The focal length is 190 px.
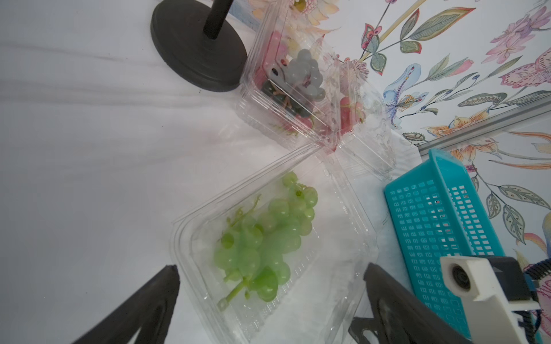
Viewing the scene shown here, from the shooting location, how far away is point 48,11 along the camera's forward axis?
0.155 m

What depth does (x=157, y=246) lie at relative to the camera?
0.484 feet

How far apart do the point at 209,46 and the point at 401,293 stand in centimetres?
25.6

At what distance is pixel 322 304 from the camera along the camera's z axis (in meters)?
0.221

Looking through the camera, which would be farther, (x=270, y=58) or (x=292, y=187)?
(x=292, y=187)

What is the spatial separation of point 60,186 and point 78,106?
0.194ft

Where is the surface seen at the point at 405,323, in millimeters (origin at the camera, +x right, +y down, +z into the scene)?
(47, 52, 69)

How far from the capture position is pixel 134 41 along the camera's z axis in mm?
189

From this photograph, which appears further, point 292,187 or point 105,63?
point 292,187

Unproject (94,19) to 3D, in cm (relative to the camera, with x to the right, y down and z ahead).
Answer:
(-16.1, -12.6, 17.4)

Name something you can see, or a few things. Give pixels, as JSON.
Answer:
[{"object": "clear container", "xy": [343, 226]}]

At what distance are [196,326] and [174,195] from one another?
96mm

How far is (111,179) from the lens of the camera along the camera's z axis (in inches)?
5.68

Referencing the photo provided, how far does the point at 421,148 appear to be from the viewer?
67.8cm

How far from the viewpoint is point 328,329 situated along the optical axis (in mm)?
214

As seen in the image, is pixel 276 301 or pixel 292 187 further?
pixel 292 187

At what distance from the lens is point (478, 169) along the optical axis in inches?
22.63

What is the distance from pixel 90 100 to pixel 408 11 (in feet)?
1.413
